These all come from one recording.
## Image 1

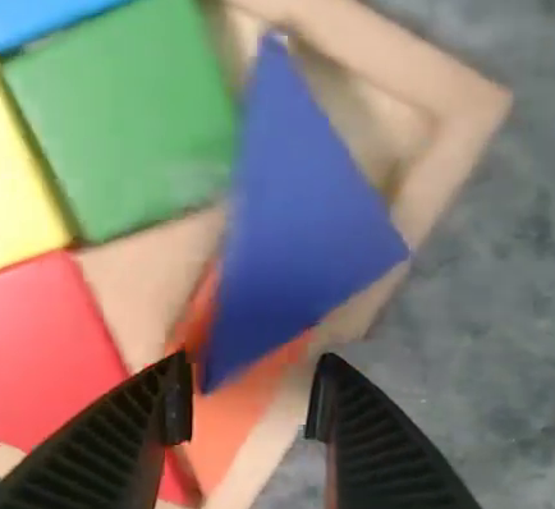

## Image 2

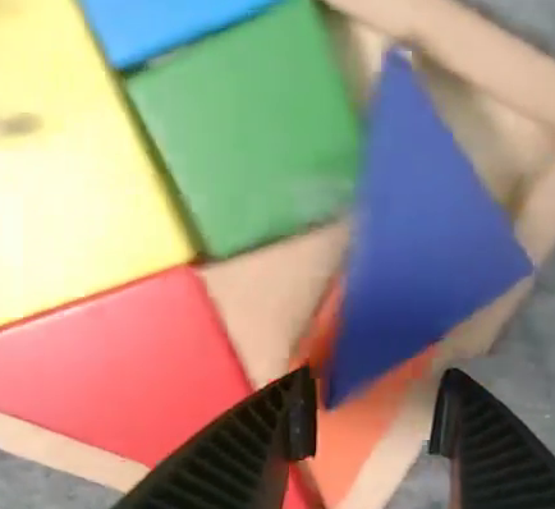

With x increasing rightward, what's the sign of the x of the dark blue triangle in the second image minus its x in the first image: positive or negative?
positive

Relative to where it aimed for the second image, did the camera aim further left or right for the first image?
right

